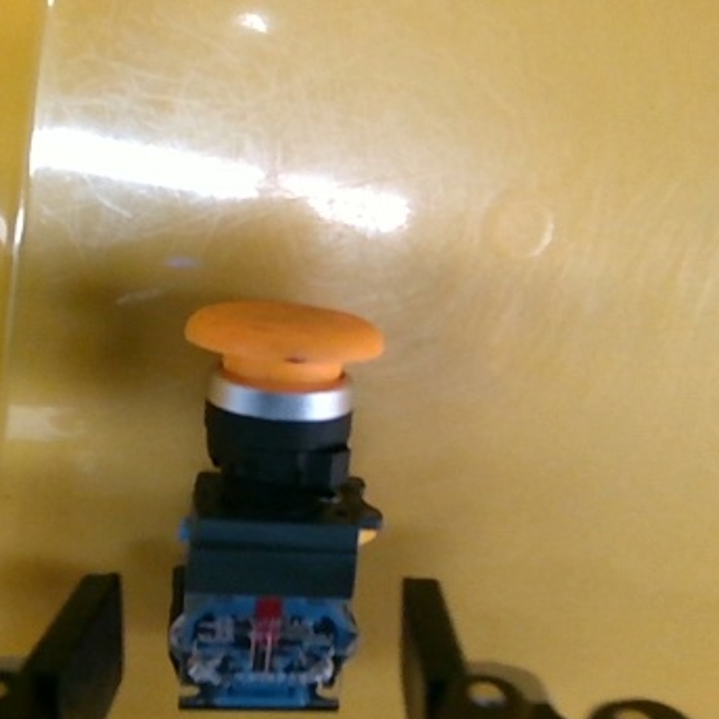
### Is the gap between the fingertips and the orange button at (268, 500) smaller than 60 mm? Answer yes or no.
Yes.

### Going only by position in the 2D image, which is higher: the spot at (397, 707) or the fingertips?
The fingertips.

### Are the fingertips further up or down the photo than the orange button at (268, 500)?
Down.

